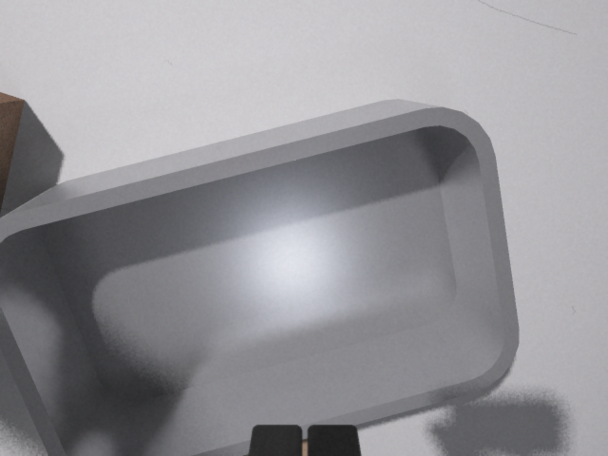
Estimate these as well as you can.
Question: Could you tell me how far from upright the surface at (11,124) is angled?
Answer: Around 0 deg.

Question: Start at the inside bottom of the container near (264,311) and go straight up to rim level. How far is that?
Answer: Around 7 centimetres.

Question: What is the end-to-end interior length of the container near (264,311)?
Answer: Around 24 centimetres.

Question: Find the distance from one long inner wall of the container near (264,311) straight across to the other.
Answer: Around 14 centimetres.

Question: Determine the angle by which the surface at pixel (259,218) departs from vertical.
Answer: Around 90 deg.

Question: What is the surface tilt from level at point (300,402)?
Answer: Around 90 deg.

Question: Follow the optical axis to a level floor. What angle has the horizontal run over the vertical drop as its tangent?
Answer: Around 17 deg.

